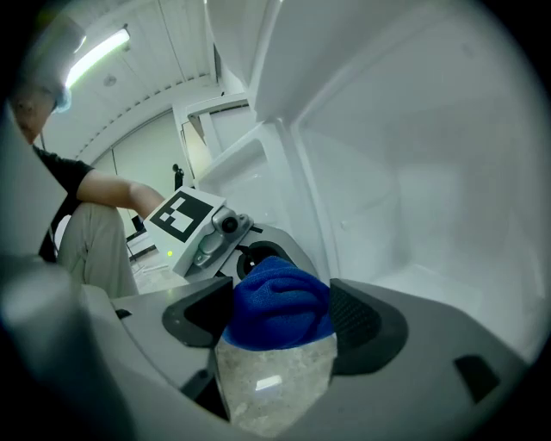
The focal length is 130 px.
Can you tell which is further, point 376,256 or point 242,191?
point 242,191

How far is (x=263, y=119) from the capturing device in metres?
0.153

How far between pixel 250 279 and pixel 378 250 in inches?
9.23

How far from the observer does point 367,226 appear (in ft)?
0.615

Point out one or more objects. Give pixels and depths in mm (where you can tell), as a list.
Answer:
- bare white cabinet wall (405, 172)
- cloth (280, 301): 78 mm

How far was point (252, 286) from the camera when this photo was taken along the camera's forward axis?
90 mm

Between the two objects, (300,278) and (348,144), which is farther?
(348,144)

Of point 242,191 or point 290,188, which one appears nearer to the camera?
point 290,188

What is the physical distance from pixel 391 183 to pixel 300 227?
18.4 centimetres

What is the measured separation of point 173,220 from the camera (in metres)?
0.113

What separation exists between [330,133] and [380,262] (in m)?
0.247

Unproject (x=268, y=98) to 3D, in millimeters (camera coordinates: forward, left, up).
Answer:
(109, 9, 127)

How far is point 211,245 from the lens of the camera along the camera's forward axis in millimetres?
125

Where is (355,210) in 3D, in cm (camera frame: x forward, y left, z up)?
(17.9, -12.1, 1.1)

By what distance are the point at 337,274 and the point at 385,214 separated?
0.136 meters

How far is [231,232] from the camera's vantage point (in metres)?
0.138

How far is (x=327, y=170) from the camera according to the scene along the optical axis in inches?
6.33

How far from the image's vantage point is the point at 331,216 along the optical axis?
0.573ft
